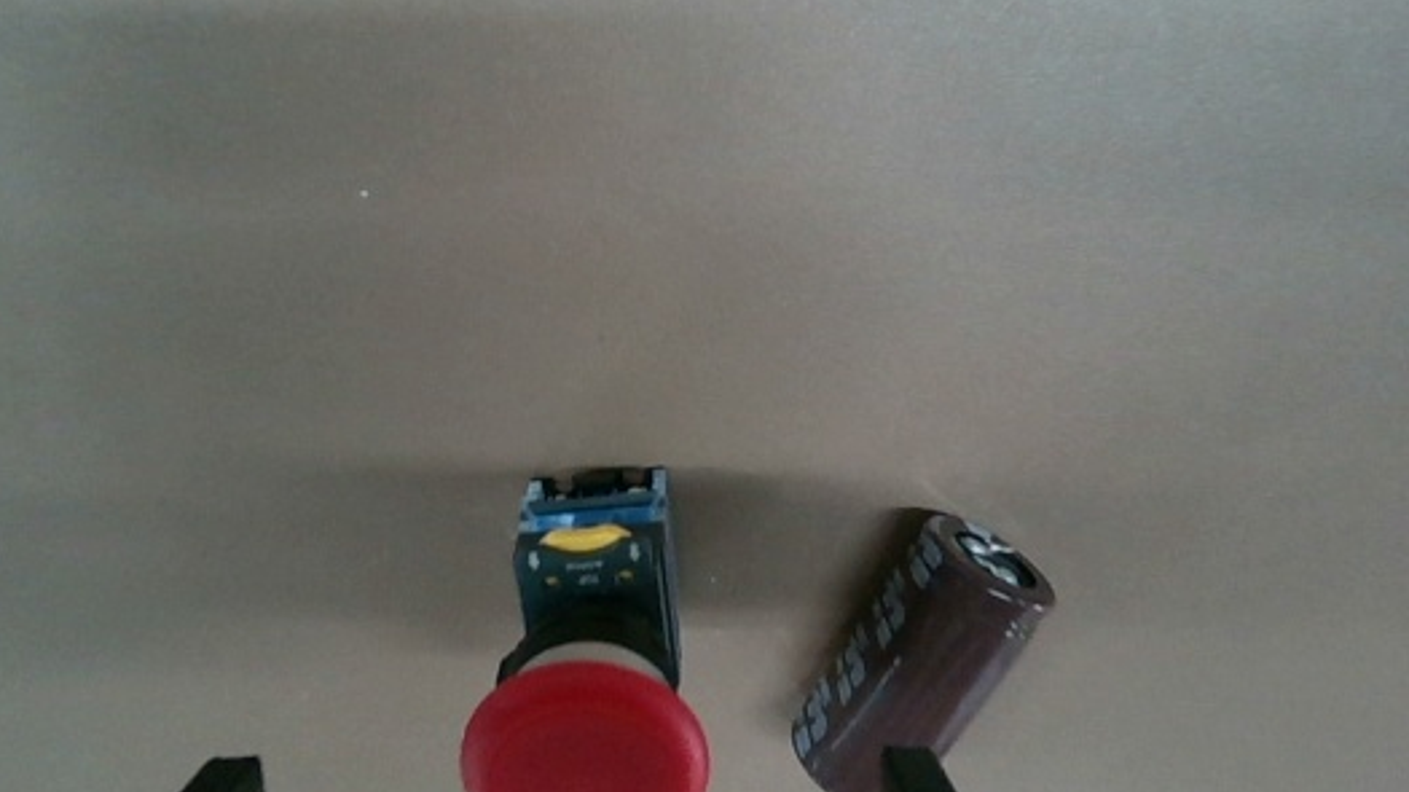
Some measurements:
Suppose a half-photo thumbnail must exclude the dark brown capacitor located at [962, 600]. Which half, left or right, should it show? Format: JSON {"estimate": "left"}
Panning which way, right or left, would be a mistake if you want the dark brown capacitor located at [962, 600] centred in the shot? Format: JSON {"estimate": "left"}
